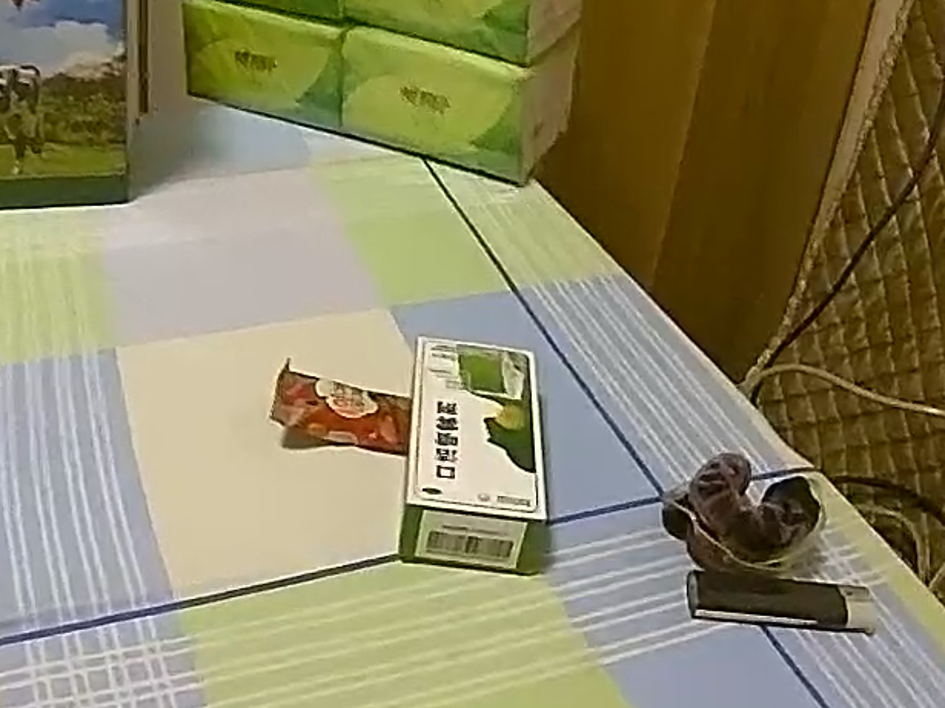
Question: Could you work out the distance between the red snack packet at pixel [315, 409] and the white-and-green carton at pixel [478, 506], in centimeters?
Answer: I'd say 10.0cm.

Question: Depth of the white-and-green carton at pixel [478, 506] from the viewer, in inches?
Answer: 17.7in.

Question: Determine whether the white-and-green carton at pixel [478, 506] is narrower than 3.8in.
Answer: Yes.

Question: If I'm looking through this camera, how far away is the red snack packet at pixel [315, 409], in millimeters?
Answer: It's about 510mm away.

